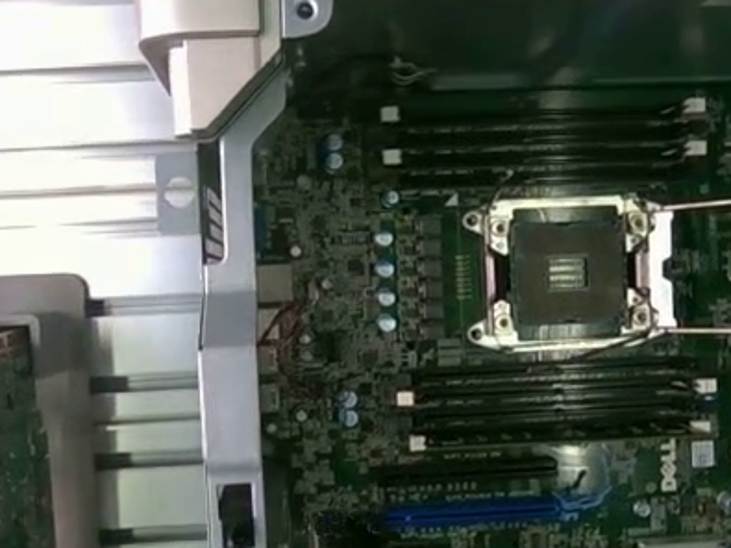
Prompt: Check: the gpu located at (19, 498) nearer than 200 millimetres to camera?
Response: no

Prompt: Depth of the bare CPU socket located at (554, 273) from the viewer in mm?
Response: 367 millimetres

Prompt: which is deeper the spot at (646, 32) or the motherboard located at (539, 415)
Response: the motherboard located at (539, 415)

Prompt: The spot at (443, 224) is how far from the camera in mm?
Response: 363 millimetres

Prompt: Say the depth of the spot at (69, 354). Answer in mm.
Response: 355 millimetres

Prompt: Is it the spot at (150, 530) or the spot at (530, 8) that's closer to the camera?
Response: the spot at (530, 8)

